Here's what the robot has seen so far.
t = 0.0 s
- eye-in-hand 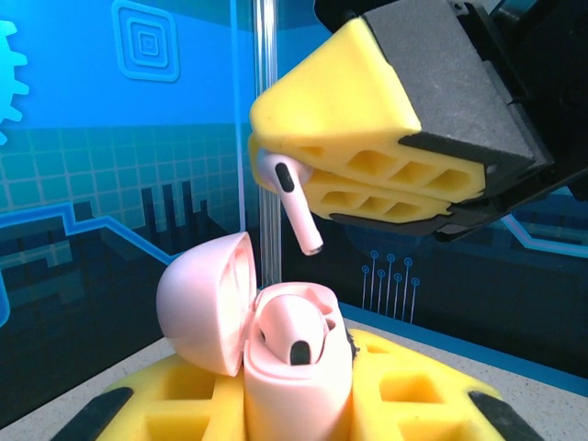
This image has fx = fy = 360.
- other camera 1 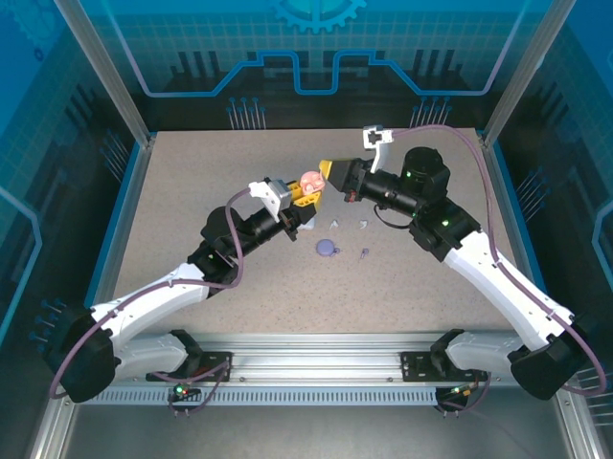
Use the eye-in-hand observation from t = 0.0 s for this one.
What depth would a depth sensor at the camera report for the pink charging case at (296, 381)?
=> 0.057 m.
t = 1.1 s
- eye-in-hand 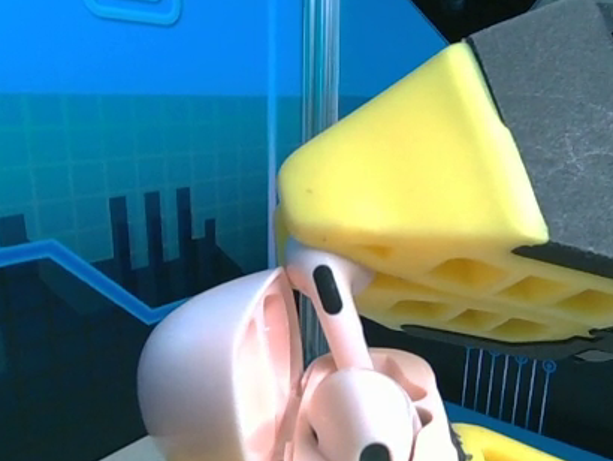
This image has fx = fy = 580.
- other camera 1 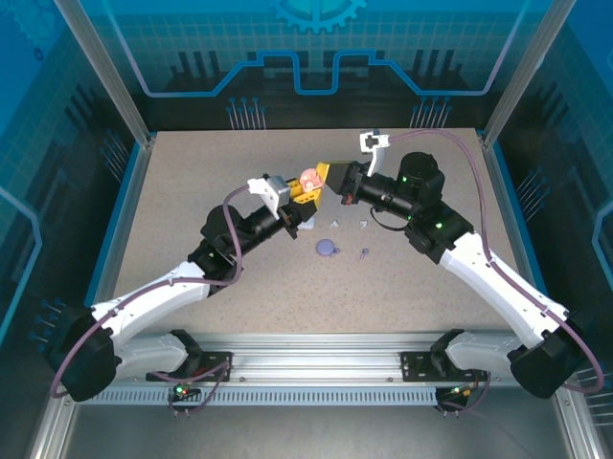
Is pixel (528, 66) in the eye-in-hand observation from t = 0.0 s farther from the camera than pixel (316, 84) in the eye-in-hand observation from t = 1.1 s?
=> No.
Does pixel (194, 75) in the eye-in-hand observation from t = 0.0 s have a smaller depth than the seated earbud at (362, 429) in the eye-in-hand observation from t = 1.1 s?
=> No.
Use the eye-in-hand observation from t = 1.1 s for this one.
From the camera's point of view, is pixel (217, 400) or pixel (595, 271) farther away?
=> Pixel (595, 271).
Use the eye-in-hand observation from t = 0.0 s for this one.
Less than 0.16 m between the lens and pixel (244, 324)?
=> Yes.
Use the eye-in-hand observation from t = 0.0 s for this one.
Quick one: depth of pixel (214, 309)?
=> 0.061 m.
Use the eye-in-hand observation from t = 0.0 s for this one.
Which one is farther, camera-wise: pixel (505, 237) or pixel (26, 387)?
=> Pixel (505, 237).
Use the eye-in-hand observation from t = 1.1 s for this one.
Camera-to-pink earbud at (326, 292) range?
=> 0.088 m.
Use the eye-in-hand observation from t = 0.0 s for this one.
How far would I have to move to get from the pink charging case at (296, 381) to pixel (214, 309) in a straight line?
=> 0.018 m.
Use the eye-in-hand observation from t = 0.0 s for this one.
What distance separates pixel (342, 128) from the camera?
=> 0.081 m.
